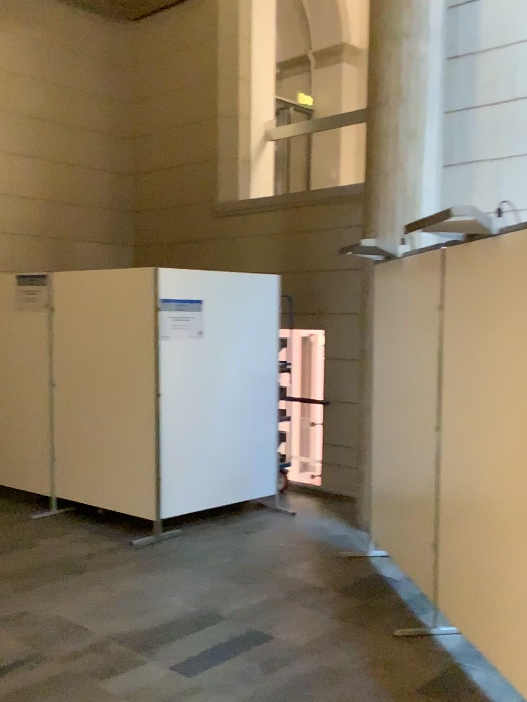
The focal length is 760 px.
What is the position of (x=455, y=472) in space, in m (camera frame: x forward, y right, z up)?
(3.65, 0.92, -0.59)

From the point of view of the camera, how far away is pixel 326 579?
450cm

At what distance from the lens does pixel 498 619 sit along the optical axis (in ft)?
10.4

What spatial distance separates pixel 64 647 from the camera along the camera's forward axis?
11.5 ft

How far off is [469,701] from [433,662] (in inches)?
14.5

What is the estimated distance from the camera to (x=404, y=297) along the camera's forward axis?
432cm

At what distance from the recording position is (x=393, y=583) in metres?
4.43

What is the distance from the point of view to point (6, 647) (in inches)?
138

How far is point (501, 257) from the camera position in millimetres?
3181

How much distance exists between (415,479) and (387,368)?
28.5 inches

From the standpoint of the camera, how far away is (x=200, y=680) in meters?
3.23

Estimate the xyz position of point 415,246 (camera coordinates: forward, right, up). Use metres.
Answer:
(4.04, 0.80, 0.54)

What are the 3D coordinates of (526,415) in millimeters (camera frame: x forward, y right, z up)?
(2941, 1010, -248)

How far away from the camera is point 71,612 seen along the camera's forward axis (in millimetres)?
3929
